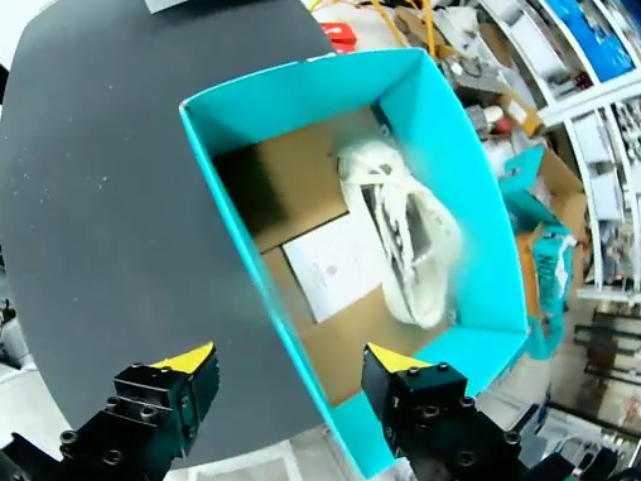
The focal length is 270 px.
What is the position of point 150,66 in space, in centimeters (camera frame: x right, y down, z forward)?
(-26.2, -29.0, 29.7)

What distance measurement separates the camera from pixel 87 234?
260 millimetres

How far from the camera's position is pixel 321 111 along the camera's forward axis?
0.33m

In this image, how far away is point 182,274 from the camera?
30.0cm

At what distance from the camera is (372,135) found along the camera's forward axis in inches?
15.09

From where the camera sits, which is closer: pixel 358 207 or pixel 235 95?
pixel 235 95

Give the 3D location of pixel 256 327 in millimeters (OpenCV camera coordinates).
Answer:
(-81, 112, 324)

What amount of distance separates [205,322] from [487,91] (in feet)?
5.46

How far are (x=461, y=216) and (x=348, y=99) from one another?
215mm

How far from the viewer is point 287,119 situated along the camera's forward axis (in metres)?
0.31

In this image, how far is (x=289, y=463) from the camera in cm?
95.5

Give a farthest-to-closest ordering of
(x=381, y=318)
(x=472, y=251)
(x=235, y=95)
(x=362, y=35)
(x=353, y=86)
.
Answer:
(x=362, y=35)
(x=381, y=318)
(x=472, y=251)
(x=353, y=86)
(x=235, y=95)

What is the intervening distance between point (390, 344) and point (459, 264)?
156 millimetres

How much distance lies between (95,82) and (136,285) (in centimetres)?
35.6

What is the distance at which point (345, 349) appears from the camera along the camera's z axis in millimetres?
352

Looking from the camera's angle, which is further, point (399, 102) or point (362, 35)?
point (362, 35)

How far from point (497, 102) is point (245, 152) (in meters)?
1.64

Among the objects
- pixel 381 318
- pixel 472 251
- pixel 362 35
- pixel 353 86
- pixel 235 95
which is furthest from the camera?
pixel 362 35

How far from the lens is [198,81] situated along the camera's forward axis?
1.054 ft

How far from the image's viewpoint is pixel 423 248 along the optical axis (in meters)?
0.32

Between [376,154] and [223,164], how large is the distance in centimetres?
19.6

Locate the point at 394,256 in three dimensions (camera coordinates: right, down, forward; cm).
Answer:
(9.0, 1.9, 31.6)

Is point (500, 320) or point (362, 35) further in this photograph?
point (362, 35)
